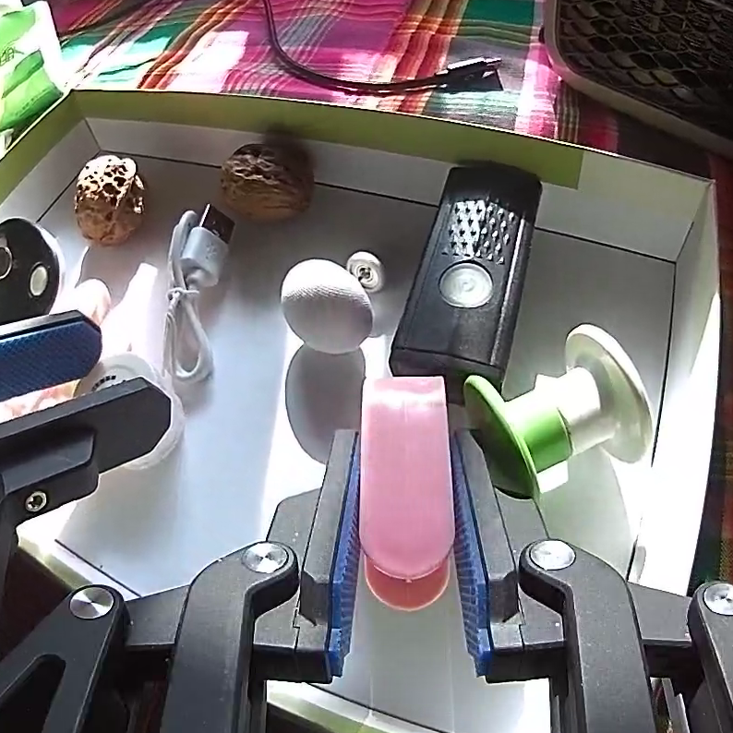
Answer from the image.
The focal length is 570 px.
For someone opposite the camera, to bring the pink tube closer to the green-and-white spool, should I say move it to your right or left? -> left
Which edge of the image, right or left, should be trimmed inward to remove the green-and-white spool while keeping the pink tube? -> right
